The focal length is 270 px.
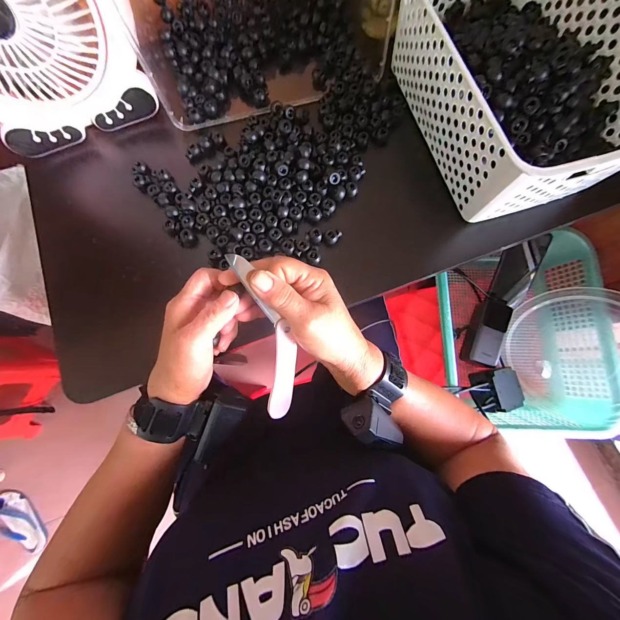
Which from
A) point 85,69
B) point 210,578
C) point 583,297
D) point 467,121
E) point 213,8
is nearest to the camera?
point 210,578

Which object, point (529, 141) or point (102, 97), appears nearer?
point (529, 141)

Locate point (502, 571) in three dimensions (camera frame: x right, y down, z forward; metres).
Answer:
(0.114, 0.156, 0.163)

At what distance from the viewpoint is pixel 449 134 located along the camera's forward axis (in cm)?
31.0

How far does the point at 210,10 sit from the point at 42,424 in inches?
53.74

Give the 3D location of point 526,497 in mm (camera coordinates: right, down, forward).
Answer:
(172, 149, 218)

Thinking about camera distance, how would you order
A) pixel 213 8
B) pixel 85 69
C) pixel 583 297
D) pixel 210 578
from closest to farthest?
pixel 210 578 → pixel 85 69 → pixel 213 8 → pixel 583 297

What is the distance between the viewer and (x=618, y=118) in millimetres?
313

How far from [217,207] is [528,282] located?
2.063 ft

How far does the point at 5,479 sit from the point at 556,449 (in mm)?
1986

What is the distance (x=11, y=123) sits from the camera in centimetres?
33.6

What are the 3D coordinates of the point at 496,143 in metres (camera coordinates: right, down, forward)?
(0.172, -0.153, 0.252)

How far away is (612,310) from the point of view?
0.494m

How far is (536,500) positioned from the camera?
21.6cm

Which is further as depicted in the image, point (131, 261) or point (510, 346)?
point (510, 346)

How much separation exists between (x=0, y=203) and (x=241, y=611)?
86.8 centimetres

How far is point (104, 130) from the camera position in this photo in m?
0.374

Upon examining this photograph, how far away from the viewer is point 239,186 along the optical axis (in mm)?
353

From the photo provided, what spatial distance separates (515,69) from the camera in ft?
0.964

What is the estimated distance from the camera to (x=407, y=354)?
0.604 m

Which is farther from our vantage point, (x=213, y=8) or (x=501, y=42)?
(x=213, y=8)

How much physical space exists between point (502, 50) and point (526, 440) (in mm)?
1209

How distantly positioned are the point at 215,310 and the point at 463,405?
282 mm
